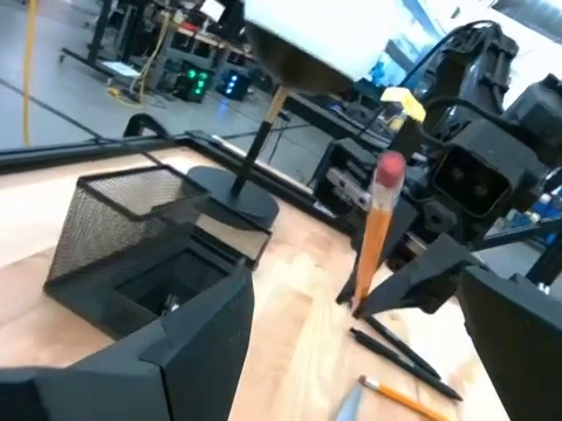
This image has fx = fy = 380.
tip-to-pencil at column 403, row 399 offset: Right 73 mm, then down 248 mm, then forward 196 mm.
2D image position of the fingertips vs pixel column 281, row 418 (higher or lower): Higher.
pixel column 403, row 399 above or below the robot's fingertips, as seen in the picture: Below.
